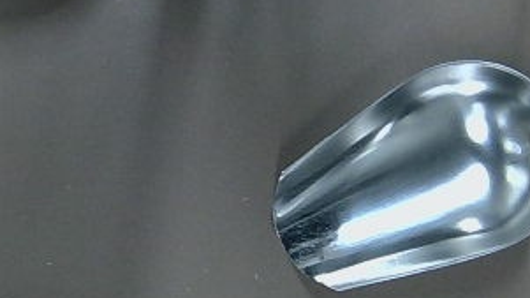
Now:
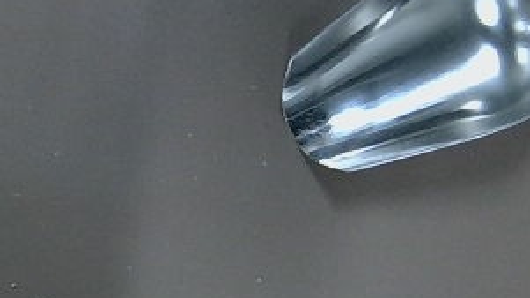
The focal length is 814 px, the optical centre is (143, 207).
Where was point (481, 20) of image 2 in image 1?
[471, 137]
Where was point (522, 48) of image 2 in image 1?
[510, 167]
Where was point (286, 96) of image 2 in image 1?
[278, 208]
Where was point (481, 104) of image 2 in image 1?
[472, 224]
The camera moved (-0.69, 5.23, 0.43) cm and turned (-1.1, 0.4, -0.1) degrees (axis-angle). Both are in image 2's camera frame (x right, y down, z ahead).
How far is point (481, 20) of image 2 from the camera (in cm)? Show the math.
Match in image 1: (471, 137)
Lens distortion: small
Corrected for the turn = (471, 137) rotated by (1.1, -0.4, 0.1) degrees = (465, 122)
Shift in y = 122 - 20 = 102 px
Pixels from centre = 122 - 207 = -85 px
Depth = (focal length × move down - pixels from centre × move ahead) / shift = (814 × 5.23 - (-85) × 0.43) / 102 = (4257.22 - (-36.55)) / 102 = 4293.77 / 102 = 42.1 cm
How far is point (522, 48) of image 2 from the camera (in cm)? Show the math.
Match in image 1: (510, 167)
Lens distortion: small
Corrected for the turn = (510, 167) rotated by (1.1, -0.4, 0.1) degrees = (504, 152)
Shift in y = 152 - 48 = 104 px
Pixels from centre = 152 - 207 = -55 px
Depth = (focal length × move down - pixels from centre × move ahead) / shift = (814 × 5.23 - (-55) × 0.43) / 104 = (4257.22 - (-23.65)) / 104 = 4280.87 / 104 = 41.2 cm
